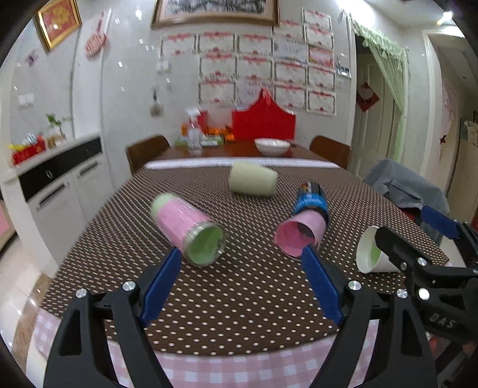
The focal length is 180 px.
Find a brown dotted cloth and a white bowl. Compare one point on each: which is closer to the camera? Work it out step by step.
Brown dotted cloth: at (253, 302), depth ≈ 20.1 cm
White bowl: at (269, 147), depth ≈ 78.8 cm
Depths: 20.1 < 78.8
Closer to the camera: brown dotted cloth
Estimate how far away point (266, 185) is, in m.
0.416
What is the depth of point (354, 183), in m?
0.559
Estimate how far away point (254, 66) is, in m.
1.082
